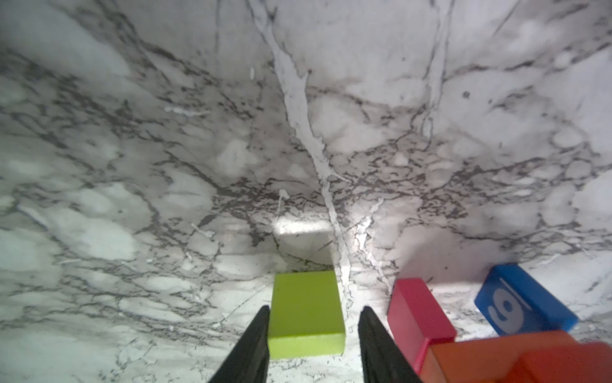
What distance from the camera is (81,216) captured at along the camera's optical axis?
86 millimetres

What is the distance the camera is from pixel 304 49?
6.7 cm

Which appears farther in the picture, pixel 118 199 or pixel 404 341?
pixel 404 341

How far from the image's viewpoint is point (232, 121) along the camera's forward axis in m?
0.074

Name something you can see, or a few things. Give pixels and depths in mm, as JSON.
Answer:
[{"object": "lime block", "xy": [304, 298], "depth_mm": 93}]

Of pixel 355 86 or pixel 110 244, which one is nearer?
pixel 355 86

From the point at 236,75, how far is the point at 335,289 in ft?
0.289

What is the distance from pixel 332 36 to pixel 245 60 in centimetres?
2.8

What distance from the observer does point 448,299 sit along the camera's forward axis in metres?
0.126

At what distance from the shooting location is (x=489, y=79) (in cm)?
7.4

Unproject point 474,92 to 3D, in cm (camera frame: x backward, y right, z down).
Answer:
(-7.6, 5.6, -3.5)

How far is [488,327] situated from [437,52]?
0.162 meters

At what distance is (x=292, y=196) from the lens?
0.089 metres

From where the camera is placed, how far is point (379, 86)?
7.3 cm

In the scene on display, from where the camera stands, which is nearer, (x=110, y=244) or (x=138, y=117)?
(x=138, y=117)

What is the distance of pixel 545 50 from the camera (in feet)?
0.235

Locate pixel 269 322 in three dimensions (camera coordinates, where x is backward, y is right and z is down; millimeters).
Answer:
(-86, -18, 47)

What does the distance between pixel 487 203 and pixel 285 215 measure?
0.300ft
